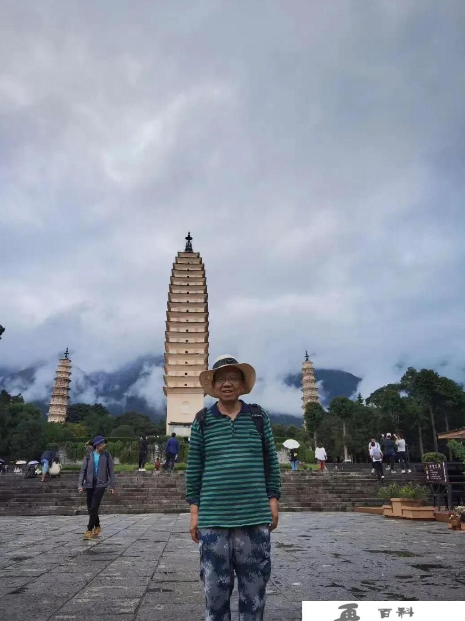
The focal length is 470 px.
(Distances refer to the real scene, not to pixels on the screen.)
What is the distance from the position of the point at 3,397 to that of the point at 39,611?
61243mm

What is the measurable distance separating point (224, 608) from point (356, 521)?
8814mm

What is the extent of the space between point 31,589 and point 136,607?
111cm

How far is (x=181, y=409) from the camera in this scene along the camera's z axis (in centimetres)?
4764

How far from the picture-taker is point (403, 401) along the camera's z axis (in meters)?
49.1

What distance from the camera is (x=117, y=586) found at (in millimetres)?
3820

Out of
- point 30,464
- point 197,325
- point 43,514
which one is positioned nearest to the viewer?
point 43,514

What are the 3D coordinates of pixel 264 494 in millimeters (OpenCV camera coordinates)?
(170, 971, 2449)

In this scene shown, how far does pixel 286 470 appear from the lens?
20203 millimetres

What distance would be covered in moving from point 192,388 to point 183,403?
175 cm

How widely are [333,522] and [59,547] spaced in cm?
592

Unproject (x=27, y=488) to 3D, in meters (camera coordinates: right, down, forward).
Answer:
(-6.86, 5.98, 15.63)

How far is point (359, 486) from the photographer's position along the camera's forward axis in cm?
1618

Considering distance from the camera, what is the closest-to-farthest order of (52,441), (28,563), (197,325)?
(28,563), (52,441), (197,325)

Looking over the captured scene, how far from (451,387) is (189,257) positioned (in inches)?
1307

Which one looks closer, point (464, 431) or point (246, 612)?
point (246, 612)

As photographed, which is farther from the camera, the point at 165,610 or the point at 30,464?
the point at 30,464

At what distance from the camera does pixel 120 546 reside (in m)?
6.30

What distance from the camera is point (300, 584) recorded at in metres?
3.87

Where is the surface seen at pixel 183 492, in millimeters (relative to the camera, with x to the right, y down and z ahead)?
(-1652, 6174, 15752)

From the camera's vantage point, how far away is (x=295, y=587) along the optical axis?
12.3 feet

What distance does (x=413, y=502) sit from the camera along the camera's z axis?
10.2 metres

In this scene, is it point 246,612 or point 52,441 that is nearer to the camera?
point 246,612
